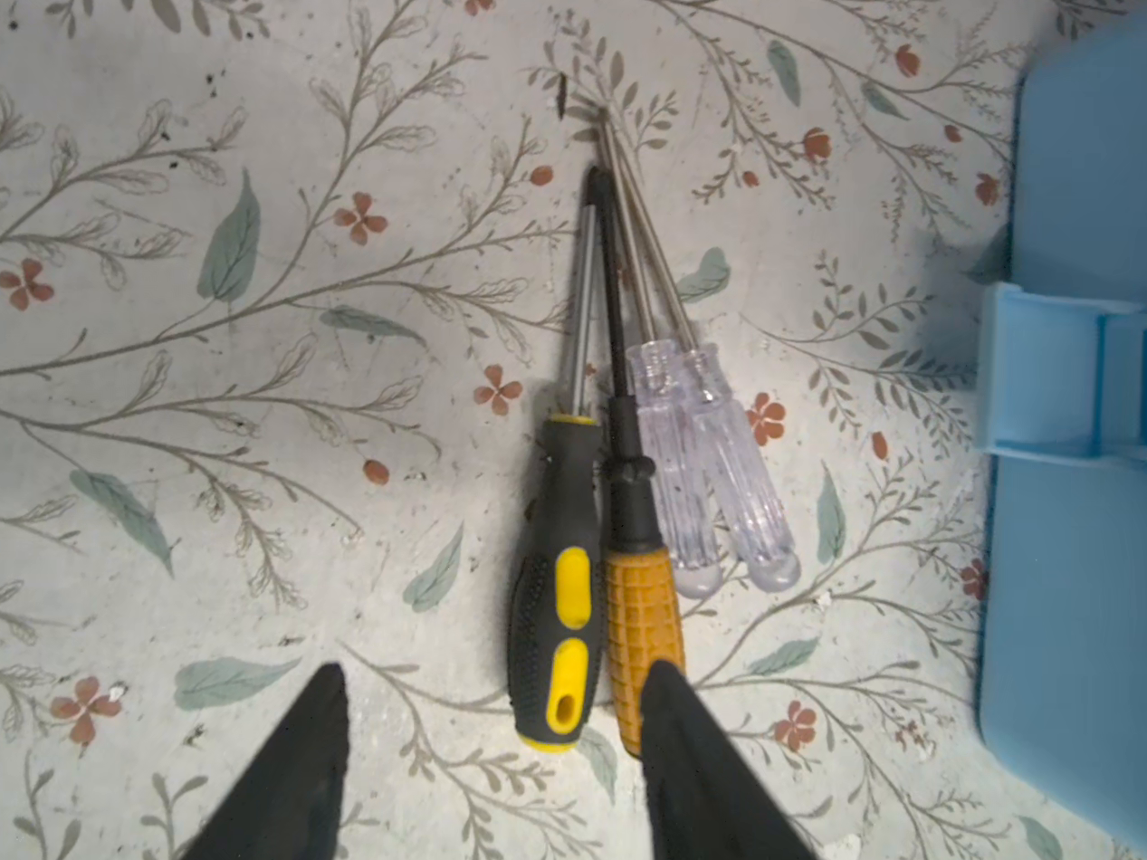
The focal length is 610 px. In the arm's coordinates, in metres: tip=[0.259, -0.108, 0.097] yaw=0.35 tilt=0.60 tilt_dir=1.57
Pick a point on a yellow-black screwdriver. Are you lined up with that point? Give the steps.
Yellow-black screwdriver: pixel (555, 600)
Spot straight below the gripper: (417, 564)
Error right in the image ~ 0.034 m
Error up in the image ~ -0.005 m
Image right, in the arm's axes = (cos(yaw), sin(yaw)) = (cos(0.35), sin(0.35)) = (0.939, 0.343)
Image up, in the arm's axes = (-sin(yaw), cos(yaw)) = (-0.343, 0.939)
Move = error right * image right + error up * image up = 0.034 * (0.939, 0.343) + (-0.005) * (-0.343, 0.939) = (0.034, 0.007) m
Target = tip + move = (0.259, -0.108) + (0.034, 0.007) = (0.293, -0.101) m
Length of the move = sqrt(0.034**2 + 0.007**2) = 0.035 m
Lined up (within 0.02 m)? 0.035 >= 0.02, so no
